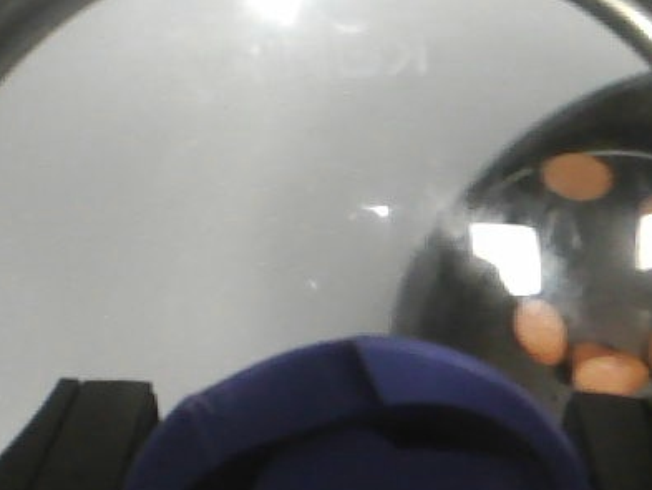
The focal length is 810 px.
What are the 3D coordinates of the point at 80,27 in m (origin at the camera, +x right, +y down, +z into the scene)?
(-0.090, -0.079, 0.304)

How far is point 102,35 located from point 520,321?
18.5 centimetres

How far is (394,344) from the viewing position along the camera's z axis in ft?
0.280

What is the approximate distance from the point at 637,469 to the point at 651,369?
22.1cm

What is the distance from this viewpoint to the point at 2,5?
15.8 centimetres

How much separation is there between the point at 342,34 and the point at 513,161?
0.262 feet

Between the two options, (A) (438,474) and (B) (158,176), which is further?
(B) (158,176)

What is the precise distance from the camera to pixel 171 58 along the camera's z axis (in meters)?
0.304

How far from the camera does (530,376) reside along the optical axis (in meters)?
0.293

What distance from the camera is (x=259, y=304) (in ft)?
0.989

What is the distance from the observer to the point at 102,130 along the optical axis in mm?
303

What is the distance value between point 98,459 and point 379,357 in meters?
0.033

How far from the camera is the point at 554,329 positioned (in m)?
0.293

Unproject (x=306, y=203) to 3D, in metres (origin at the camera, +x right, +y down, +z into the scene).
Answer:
(-0.007, -0.015, 0.303)

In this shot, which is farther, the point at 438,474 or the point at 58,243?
the point at 58,243

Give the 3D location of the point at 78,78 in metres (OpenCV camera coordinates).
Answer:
(-0.090, -0.061, 0.303)

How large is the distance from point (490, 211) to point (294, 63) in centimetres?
9.1

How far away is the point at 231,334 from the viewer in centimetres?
30.1

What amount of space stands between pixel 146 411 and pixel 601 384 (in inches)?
9.03

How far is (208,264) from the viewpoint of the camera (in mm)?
302
